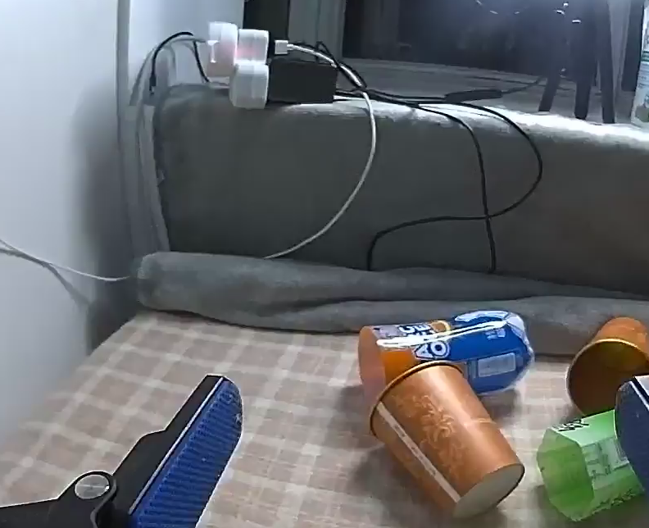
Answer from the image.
depth reading for point [600, 32]: 41.9 cm
distance from camera to point [230, 207]: 49.8 cm
nearer of point [554, 3] and point [388, 417]: point [388, 417]
